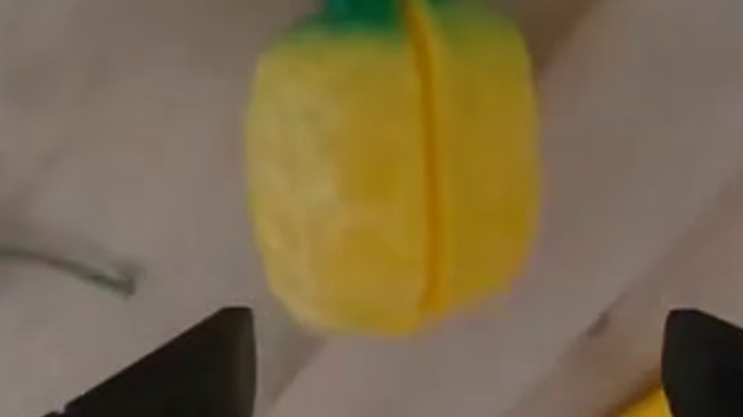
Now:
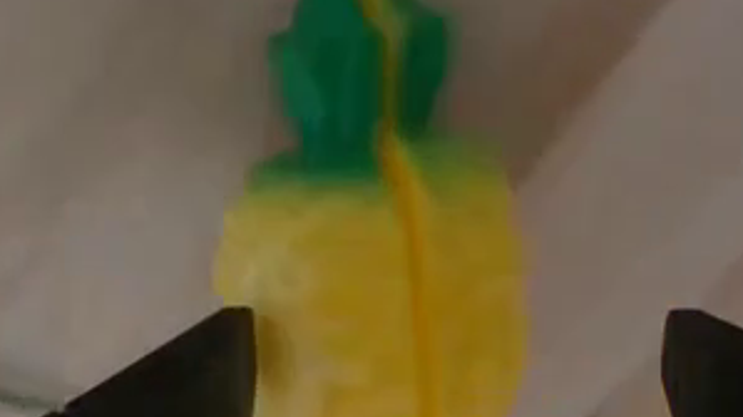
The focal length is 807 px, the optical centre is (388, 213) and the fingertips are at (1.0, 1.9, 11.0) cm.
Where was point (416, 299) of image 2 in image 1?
[430, 144]
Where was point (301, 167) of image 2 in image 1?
[326, 20]
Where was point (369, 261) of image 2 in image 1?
[386, 111]
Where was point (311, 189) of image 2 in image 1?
[332, 40]
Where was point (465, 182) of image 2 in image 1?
[484, 38]
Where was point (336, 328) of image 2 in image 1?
[353, 173]
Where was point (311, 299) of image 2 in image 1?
[332, 143]
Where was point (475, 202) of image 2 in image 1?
[493, 62]
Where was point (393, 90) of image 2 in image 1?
out of view
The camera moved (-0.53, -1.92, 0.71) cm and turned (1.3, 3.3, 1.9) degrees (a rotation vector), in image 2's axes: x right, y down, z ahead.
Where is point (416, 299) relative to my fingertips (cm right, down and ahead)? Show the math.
Match in image 1: (430, 144)
Lens distortion: small
With the camera's turn undone = (430, 144) rotated by (-1.3, -3.3, -1.9) degrees = (381, 162)
Disparity in y = 162 - 299 = -137 px
Pixels from centre = 162 - 213 = -51 px
Depth = (focal length * move down - pixels from centre * move ahead) / disparity = (807 * (-1.92) - (-51) * 0.71) / (-137) = (-1549.44 - (-36.21)) / (-137) = -1513.23 / (-137) = 11.0 cm
Right of the camera = (x - centre x) * depth / focal length = (416 - 388) * 11.0 / 807 = 0.4 cm
Down from the camera = (y - centre y) * depth / focal length = (299 - 213) * 11.0 / 807 = 1.2 cm
Offset = (right, down, depth) - fingertips = (0.4, 1.2, 11.0) - (1.0, 1.9, 11.0) = (-0.6, -0.7, 0.0) cm
Is that point where the fingertips would close? yes
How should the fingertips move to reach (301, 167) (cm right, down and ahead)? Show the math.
Match in image 1: (326, 20)
Lens distortion: small
With the camera's turn undone = (326, 20) rotated by (-1.3, -3.3, -1.9) degrees = (273, 41)
Disparity in y = 41 - 167 = -126 px
Pixels from centre = 41 - 213 = -172 px
Depth = (focal length * move down - pixels from centre * move ahead) / disparity = (807 * (-1.92) - (-172) * 0.71) / (-126) = (-1549.44 - (-122.12)) / (-126) = -1427.32 / (-126) = 11.3 cm
Right of the camera = (x - centre x) * depth / focal length = (301 - 388) * 11.3 / 807 = -1.2 cm
Down from the camera = (y - centre y) * depth / focal length = (167 - 213) * 11.3 / 807 = -0.6 cm
Offset = (right, down, depth) - fingertips = (-1.2, -0.6, 11.3) - (1.0, 1.9, 11.0) = (-2.2, -2.5, 0.3) cm
Is that point where the fingertips would close? no
